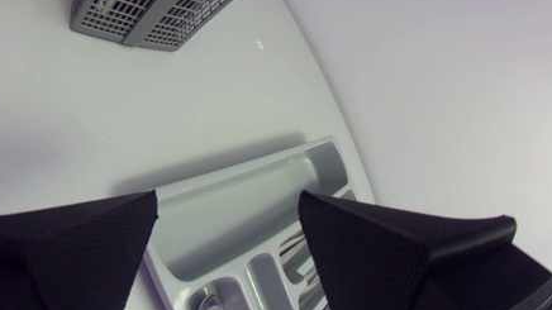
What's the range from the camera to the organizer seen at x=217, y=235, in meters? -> 0.293 meters
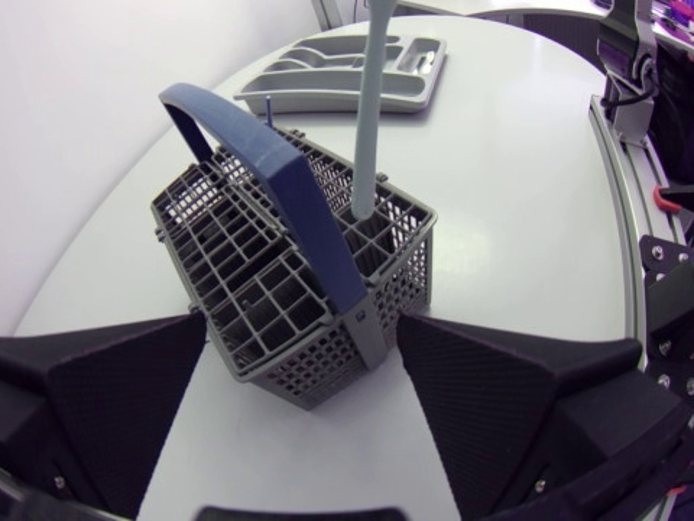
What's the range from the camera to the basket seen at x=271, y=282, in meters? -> 0.195 meters
